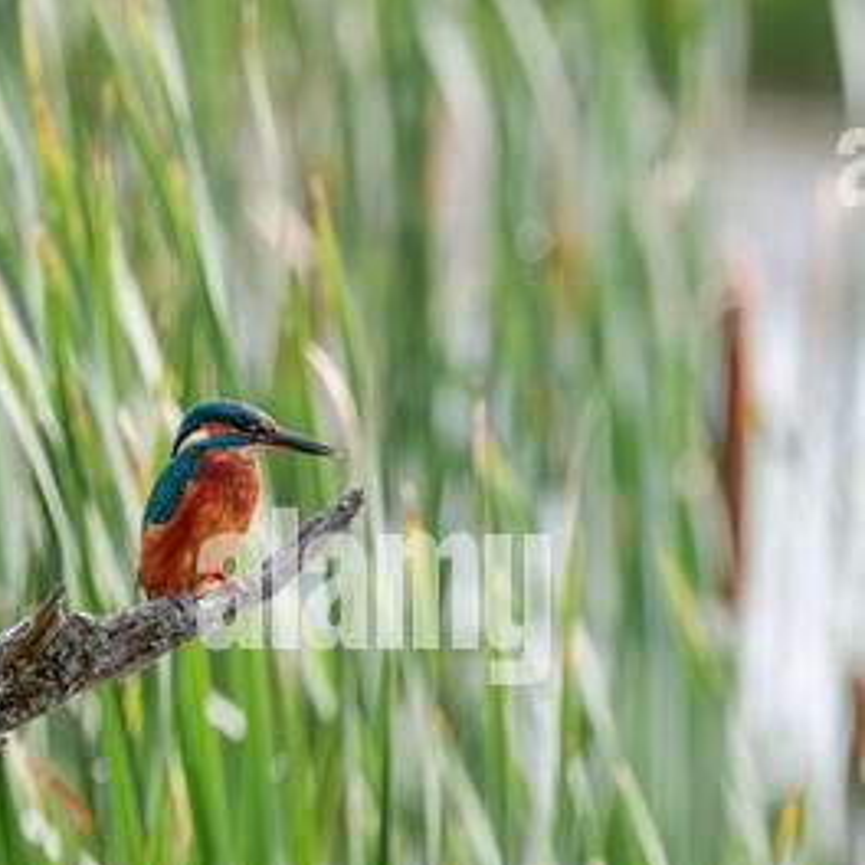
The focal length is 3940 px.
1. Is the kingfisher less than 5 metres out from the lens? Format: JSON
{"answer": true}
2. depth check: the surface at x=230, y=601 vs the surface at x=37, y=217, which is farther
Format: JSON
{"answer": "surface at x=37, y=217"}
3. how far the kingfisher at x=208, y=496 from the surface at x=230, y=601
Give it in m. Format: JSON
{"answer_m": 0.16}
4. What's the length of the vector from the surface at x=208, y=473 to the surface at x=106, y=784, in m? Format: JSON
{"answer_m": 1.02}
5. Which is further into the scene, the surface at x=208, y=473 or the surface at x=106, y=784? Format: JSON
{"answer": "surface at x=106, y=784"}
